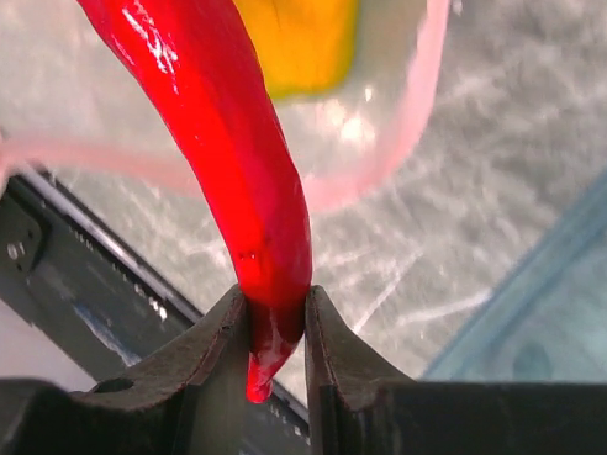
Which of the pink strip at (408, 127) and the yellow-orange fruit at (293, 15) is at the greater distance from the camera?
A: the yellow-orange fruit
B: the pink strip
B
Determine the additional camera distance of the point at (52, 291) over the point at (549, 313).
A: 301 millimetres
B: 150 millimetres
B
Which is further off, the point at (566, 98) or the point at (1, 48)?
A: the point at (566, 98)
B: the point at (1, 48)
B
Could you work out the distance between the pink strip at (408, 127) and the yellow-orange fruit at (293, 15)?
A: 715 millimetres
B: 213 millimetres
C: 390 millimetres
D: 116 millimetres
D
The point at (111, 228) from the point at (566, 98), distance?
A: 170 millimetres
B: 307 millimetres
B
What margin of depth does the point at (111, 228) have over the point at (513, 319)?
A: 68 millimetres
B: 138 millimetres
C: 47 millimetres
D: 97 millimetres
D
